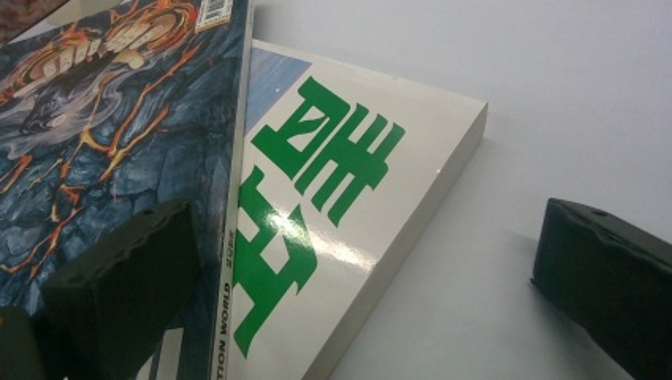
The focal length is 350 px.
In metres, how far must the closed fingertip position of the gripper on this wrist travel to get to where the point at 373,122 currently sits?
0.03

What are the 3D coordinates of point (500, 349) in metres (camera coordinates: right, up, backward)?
(0.043, -0.041, -0.089)

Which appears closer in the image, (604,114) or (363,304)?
(363,304)

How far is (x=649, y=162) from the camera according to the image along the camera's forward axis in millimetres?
104

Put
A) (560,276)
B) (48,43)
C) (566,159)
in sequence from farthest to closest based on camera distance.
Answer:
1. (48,43)
2. (566,159)
3. (560,276)

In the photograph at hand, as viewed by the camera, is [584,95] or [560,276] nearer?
[560,276]

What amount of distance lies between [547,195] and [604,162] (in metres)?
0.02

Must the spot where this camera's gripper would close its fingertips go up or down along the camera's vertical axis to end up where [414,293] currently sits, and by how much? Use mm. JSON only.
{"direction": "down", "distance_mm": 24}

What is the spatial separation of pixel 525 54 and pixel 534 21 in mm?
21

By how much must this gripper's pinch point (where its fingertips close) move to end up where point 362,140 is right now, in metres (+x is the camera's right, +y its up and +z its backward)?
(0.000, 0.023, -0.003)

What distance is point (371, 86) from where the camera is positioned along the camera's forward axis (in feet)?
0.42

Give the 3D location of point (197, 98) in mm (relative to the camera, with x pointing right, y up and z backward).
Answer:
(-56, 37, -140)

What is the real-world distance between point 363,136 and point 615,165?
79 millimetres

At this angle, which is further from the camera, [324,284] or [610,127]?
[610,127]

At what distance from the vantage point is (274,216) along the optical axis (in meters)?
0.11

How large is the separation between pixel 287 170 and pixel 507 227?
0.07m

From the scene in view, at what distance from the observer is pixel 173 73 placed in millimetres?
156

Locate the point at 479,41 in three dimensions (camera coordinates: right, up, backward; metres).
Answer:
(0.063, 0.064, -0.149)

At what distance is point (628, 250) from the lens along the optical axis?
60 mm

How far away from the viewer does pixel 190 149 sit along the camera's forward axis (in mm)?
124

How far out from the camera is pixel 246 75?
15.0cm

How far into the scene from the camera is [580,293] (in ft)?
0.23

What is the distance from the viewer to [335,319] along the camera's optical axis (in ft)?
0.28

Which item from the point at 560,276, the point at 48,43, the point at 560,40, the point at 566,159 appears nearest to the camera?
the point at 560,276

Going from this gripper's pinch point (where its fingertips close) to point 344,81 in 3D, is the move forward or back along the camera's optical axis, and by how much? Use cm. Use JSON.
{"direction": "forward", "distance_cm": 2.2}

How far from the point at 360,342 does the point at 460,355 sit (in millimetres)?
27

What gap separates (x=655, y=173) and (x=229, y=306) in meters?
0.13
